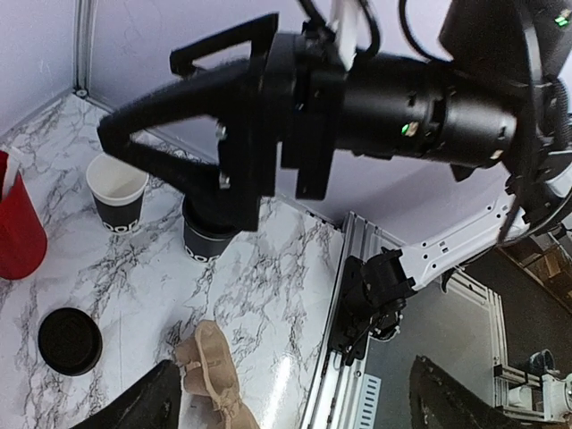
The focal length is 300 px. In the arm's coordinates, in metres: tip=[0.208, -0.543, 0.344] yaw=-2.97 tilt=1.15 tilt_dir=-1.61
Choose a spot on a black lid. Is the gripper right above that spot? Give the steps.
Black lid: pixel (70, 343)
Going straight down, the gripper lands at: (191, 406)
Error right in the image ≈ -0.166 m
Error up in the image ≈ 0.044 m
Image right, in the arm's axes = (cos(yaw), sin(yaw)) = (cos(-2.97), sin(-2.97)) = (-0.985, -0.171)
Image up, in the arm's axes = (-sin(yaw), cos(yaw)) = (0.171, -0.985)
Move = error right * image right + error up * image up = -0.166 * (-0.985, -0.171) + 0.044 * (0.171, -0.985) = (0.171, -0.015) m
Target = tip + move = (0.208, -0.543) + (0.171, -0.015) = (0.379, -0.558) m
Distance to move = sqrt(0.171^2 + (-0.015)^2) = 0.172 m
Lined up (within 0.02 m)? 0.172 >= 0.02, so no
